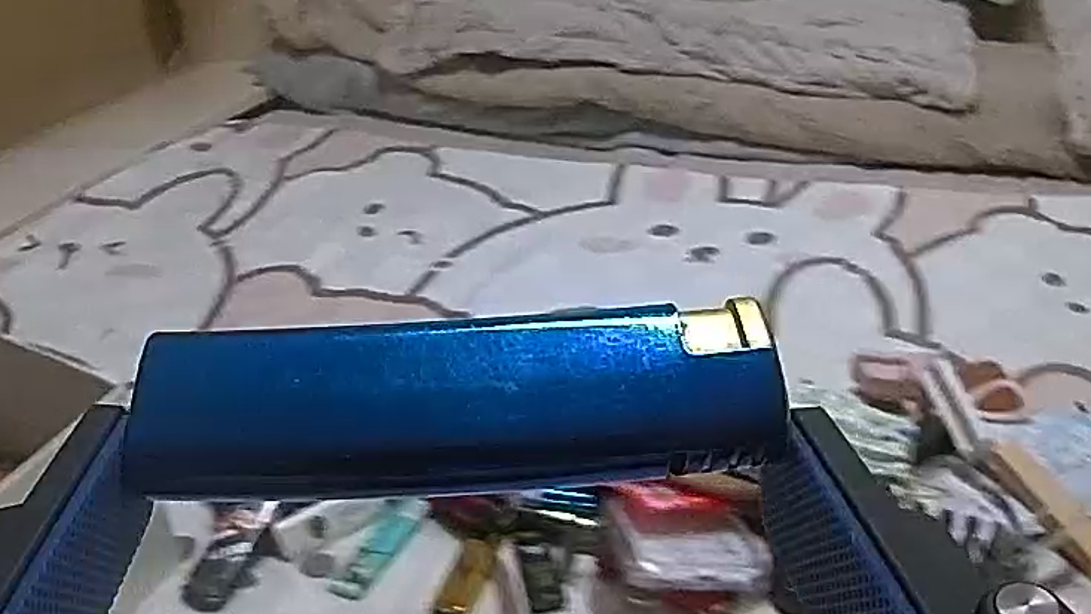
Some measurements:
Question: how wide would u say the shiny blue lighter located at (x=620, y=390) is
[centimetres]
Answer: A grasp on the shiny blue lighter located at (x=620, y=390) requires a jaw opening of about 2.0 centimetres.

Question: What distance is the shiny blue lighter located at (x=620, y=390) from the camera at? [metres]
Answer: The estimated depth of the shiny blue lighter located at (x=620, y=390) from the camera is 0.104 metres.

